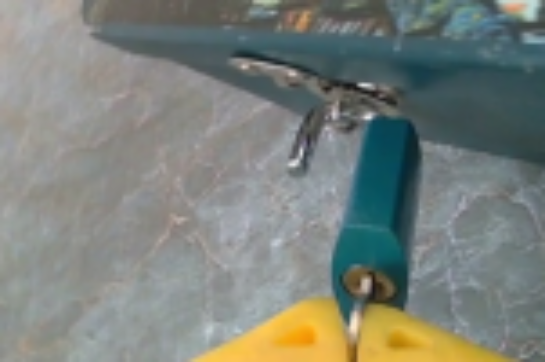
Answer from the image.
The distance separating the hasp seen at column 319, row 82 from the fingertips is 4 centimeters.
